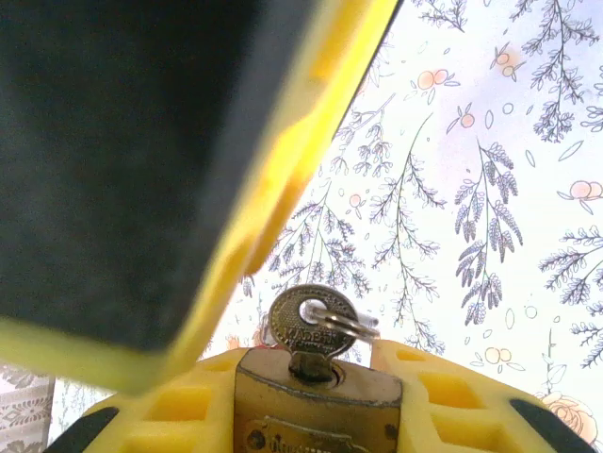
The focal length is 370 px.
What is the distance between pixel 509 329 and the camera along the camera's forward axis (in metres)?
0.202

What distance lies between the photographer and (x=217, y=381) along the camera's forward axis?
7.2 cm

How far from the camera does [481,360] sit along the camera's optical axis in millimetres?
208

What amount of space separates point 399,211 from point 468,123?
69mm

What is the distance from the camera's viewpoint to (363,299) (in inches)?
10.06

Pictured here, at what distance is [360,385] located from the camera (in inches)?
2.54

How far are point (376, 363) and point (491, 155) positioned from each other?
7.12 inches

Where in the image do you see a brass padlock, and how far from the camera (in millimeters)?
(316, 411), 59 millimeters

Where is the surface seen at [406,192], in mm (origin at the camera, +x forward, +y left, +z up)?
(246, -68, 23)

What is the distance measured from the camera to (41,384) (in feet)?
1.778

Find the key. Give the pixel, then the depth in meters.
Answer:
(311,326), 0.072 meters

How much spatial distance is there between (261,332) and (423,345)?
0.136 m

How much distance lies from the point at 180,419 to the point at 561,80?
241 mm

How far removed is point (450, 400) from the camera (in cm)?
6.8

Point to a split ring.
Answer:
[350, 321]

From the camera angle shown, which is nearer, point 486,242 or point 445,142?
point 486,242

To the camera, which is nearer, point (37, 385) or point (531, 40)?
point (531, 40)

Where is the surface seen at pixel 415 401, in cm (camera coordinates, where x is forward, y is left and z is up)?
(6.4, -2.0, -3.1)

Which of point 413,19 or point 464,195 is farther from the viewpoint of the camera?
point 413,19

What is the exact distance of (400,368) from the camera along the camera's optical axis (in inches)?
2.95
